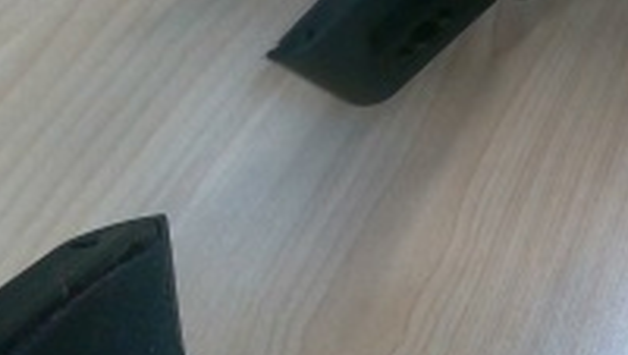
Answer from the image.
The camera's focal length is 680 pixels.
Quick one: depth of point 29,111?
Roughly 20.9 cm from the viewpoint.
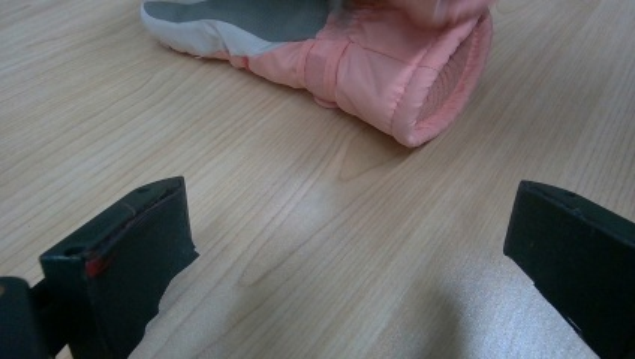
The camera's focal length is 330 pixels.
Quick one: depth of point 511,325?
Roughly 10.6 cm from the viewpoint.
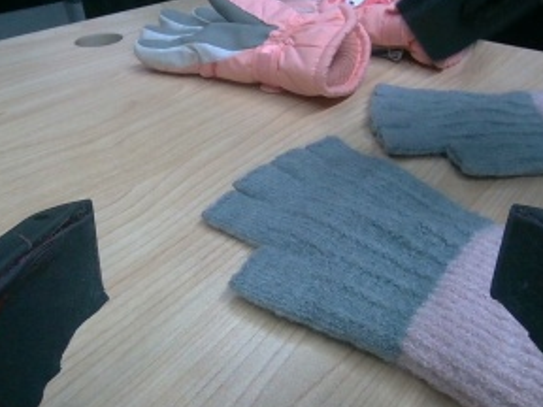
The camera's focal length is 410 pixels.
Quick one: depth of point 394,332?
Roughly 13.8 cm from the viewpoint.
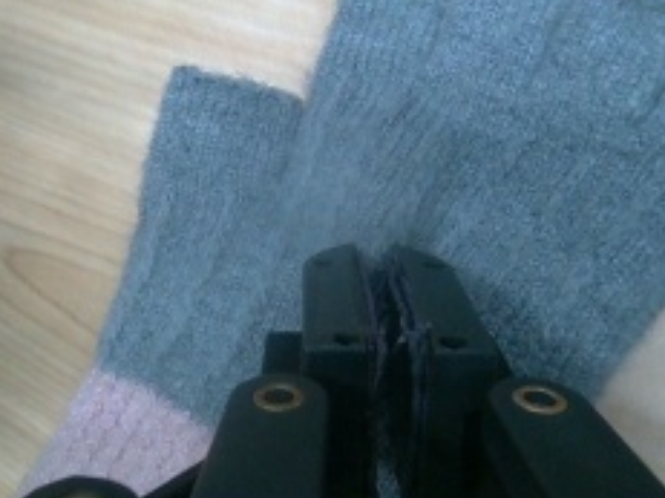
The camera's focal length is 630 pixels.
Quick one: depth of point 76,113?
Roughly 17.5 cm from the viewpoint.
